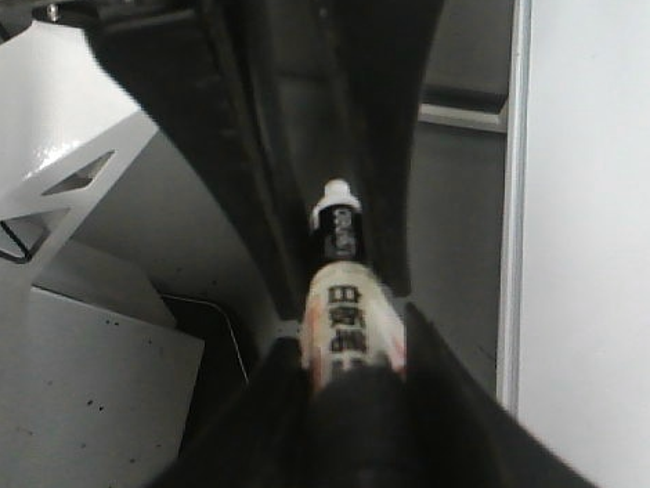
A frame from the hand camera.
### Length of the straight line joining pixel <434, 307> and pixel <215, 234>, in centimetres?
38.7 centimetres

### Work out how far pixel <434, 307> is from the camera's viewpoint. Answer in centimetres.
112.9 centimetres

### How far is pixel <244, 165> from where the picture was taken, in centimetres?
13.2 centimetres

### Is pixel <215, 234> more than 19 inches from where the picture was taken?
yes

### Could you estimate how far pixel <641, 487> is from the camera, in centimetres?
34.5 centimetres

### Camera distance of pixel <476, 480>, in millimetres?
72 millimetres

